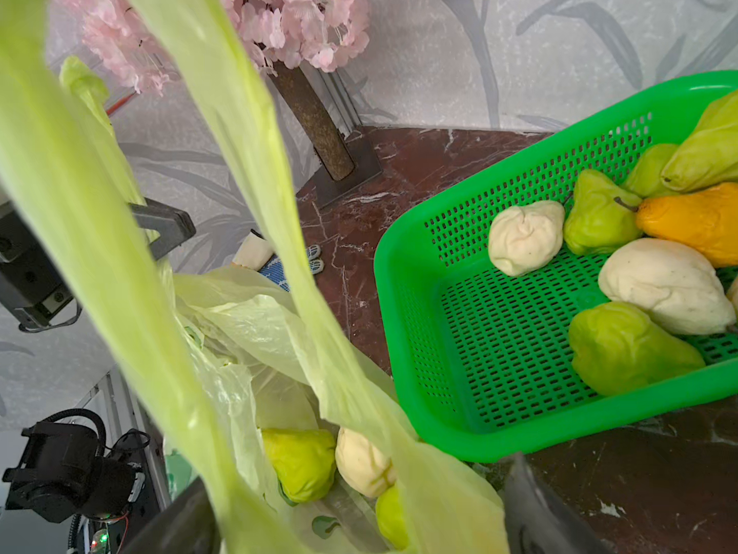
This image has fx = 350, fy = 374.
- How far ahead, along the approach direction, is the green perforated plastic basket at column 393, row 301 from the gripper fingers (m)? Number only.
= 0.239
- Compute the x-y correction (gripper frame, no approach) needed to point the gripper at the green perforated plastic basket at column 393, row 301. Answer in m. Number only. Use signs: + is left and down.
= (-0.028, 0.084)
